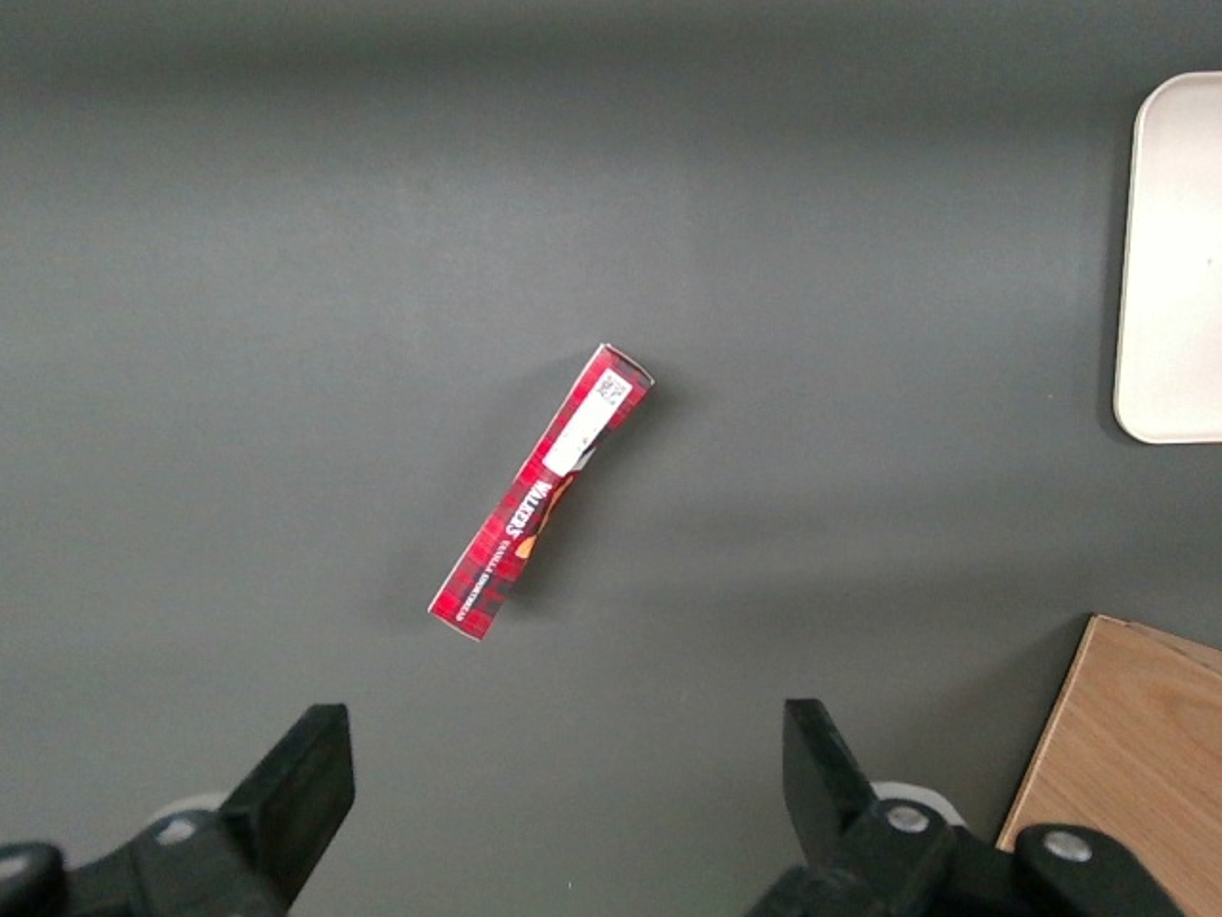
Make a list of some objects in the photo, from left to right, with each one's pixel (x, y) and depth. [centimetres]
1. red plaid box: [610, 386]; 46.8 cm
2. white plastic tray: [1169, 354]; 55.3 cm

